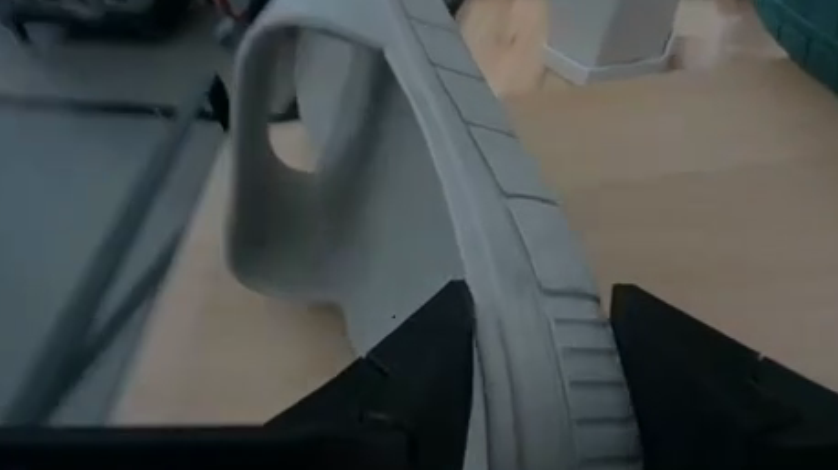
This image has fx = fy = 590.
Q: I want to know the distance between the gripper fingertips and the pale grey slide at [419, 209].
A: 75 millimeters.
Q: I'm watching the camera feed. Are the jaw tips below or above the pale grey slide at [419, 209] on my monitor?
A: Below.
